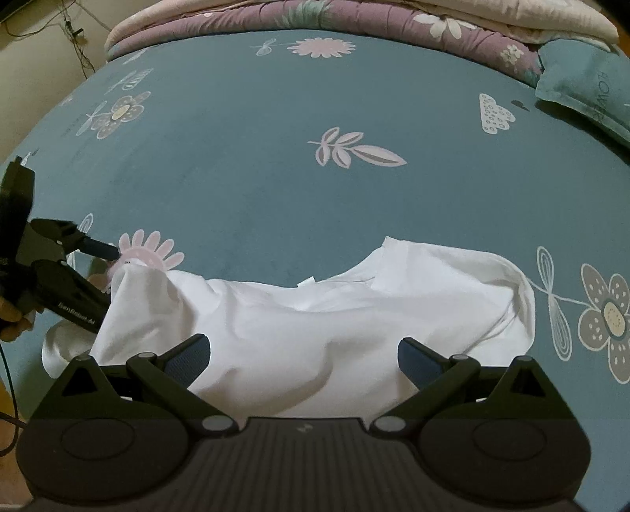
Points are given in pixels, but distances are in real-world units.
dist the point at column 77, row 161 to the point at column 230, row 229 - 45.7 cm
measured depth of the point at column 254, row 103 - 40.7 cm
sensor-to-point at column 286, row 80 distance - 43.1 cm
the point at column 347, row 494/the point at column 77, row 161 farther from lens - the point at column 77, row 161
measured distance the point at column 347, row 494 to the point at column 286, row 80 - 54.4 cm
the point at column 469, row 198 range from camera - 29.4 cm
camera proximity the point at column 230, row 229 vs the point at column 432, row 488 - the point at column 432, row 488
